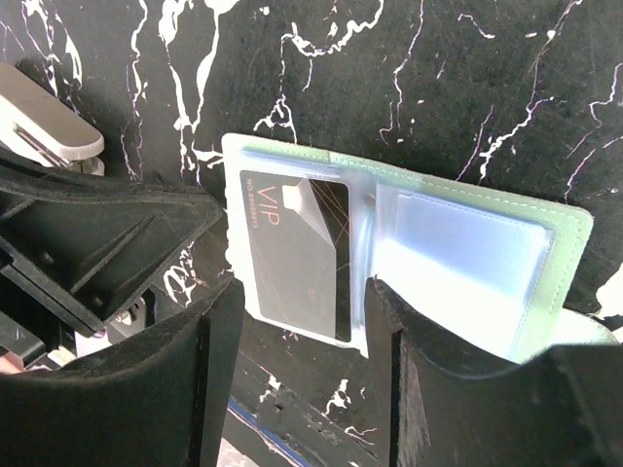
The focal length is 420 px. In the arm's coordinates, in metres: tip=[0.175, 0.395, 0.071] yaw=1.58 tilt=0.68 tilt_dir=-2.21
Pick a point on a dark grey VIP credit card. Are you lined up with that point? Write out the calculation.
Dark grey VIP credit card: at (296, 206)
Spot straight below the gripper: (357, 240)
Offset right in the image ~ -0.030 m
Offset up in the image ~ 0.010 m
Image right, in the arm's axes = (cos(yaw), sin(yaw)) = (cos(1.58), sin(1.58)) = (-0.009, 1.000)
Image up, in the arm's axes = (-sin(yaw), cos(yaw)) = (-1.000, -0.009)
Move = offset right * image right + offset up * image up = -0.030 * (-0.009, 1.000) + 0.010 * (-1.000, -0.009) = (-0.010, -0.030) m
Target = tip + move = (0.175, 0.395) + (-0.010, -0.030) = (0.165, 0.365) m
Distance to move = sqrt((-0.010)**2 + (-0.030)**2) = 0.032 m
Lined up (within 0.02 m)? 0.032 >= 0.02, so no
